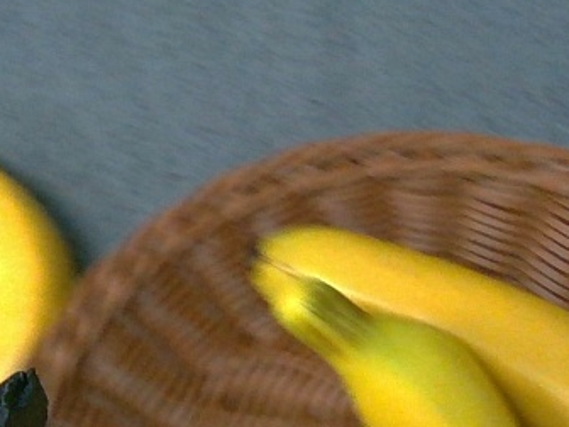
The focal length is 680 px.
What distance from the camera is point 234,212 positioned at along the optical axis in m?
0.229

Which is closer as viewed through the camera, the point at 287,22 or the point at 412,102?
the point at 412,102

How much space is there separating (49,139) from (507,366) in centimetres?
24.5

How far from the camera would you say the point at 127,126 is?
0.340m

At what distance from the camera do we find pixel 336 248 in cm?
22.5

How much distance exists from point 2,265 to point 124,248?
2.73 inches

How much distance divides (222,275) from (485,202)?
0.305ft

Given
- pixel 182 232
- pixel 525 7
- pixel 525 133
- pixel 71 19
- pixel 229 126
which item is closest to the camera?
pixel 182 232

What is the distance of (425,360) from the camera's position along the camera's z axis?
0.195 meters

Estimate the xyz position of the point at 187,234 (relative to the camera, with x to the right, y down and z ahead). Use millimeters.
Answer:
(-33, 7, 225)

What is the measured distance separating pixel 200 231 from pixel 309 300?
47mm

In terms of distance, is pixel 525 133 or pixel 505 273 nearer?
pixel 505 273

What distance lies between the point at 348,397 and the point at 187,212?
8.8cm

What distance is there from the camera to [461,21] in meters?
0.355

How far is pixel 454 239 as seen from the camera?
0.782 feet

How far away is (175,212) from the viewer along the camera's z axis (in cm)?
22.7

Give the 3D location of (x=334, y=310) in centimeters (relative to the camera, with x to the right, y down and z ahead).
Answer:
(1.5, 2.9, 20.4)

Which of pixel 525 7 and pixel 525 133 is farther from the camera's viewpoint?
pixel 525 7

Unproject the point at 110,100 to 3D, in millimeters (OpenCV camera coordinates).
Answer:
(-91, -59, 351)

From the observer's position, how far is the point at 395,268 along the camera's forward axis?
0.220 m

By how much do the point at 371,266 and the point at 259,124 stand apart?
131mm

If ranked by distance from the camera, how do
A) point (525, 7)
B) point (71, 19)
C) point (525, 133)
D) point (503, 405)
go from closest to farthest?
point (503, 405) < point (525, 133) < point (525, 7) < point (71, 19)

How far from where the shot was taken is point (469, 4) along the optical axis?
14.26 inches
